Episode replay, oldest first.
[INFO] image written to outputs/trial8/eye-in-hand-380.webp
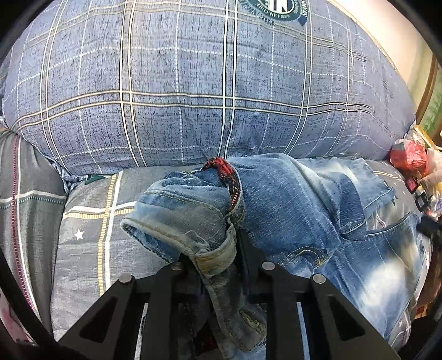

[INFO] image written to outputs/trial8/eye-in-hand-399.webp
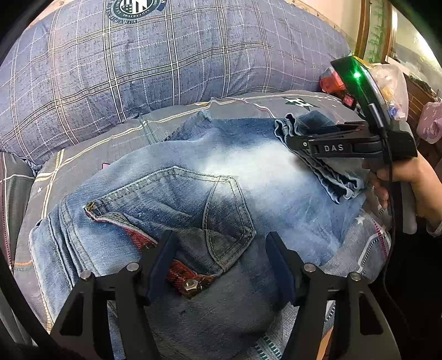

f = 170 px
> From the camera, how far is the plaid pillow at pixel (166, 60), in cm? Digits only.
30.5
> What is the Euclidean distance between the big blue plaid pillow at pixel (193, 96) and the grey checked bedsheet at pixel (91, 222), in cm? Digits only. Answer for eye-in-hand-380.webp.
22.3
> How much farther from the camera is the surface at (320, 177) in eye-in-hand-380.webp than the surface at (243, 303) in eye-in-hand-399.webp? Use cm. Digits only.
6.5
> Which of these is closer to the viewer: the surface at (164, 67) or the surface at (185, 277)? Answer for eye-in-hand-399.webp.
surface at (185, 277)
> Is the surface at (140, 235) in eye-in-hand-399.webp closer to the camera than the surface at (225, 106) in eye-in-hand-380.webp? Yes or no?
Yes.
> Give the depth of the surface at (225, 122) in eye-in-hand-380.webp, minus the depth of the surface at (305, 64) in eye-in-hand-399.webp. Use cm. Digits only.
-25.1
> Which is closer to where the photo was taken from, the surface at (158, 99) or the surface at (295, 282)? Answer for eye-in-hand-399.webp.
surface at (295, 282)
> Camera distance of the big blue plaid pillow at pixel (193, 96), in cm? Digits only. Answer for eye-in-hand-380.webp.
20.9
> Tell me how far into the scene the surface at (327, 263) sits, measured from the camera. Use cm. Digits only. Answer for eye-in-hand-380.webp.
15.6
